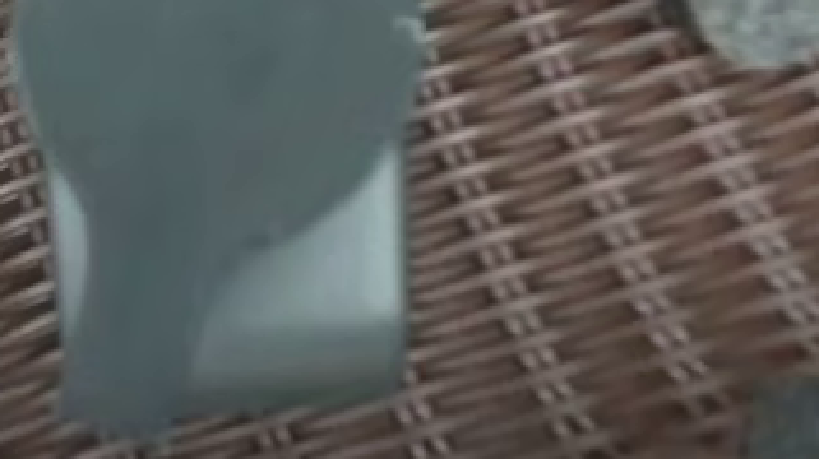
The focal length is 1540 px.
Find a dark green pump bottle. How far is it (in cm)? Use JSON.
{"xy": [220, 113], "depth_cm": 12.3}
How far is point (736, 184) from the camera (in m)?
0.26
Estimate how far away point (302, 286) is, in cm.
14.9
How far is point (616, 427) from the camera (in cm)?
25.0
